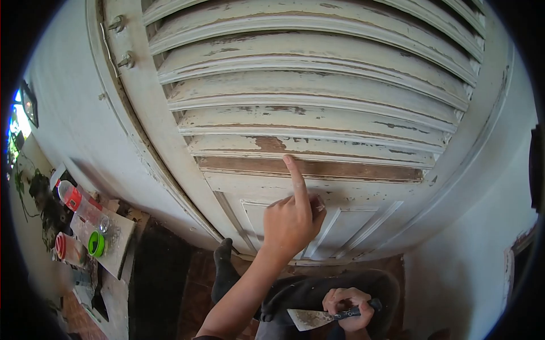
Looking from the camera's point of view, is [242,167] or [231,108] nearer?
[231,108]

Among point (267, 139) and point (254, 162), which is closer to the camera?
point (267, 139)

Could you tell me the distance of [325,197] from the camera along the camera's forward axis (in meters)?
0.337

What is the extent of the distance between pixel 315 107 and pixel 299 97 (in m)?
0.038

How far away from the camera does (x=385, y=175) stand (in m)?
0.266

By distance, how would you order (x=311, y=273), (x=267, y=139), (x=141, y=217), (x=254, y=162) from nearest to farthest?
(x=267, y=139) → (x=254, y=162) → (x=141, y=217) → (x=311, y=273)

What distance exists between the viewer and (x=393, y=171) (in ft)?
0.855

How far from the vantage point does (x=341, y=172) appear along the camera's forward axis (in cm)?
27.4

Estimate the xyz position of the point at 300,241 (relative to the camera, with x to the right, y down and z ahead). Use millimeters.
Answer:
(37, 114, 254)

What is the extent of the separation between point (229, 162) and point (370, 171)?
0.240 m

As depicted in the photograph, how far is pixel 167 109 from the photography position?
20.7 centimetres

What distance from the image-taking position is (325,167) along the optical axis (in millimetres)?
274

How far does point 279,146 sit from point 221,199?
0.749ft

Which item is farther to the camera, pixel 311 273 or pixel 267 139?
pixel 311 273

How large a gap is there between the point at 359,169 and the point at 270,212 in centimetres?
16.5

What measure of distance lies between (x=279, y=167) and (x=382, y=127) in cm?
17.3

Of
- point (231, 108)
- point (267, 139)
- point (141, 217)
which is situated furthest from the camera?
point (141, 217)

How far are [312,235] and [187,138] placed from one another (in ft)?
0.839

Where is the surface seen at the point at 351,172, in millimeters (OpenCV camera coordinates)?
(125, 7, 272)

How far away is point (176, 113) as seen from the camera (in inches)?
8.53

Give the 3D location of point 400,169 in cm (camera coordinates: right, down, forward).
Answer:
(22.4, 0.1, 25.9)

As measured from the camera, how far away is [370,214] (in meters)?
0.393

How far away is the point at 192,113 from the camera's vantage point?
0.225m
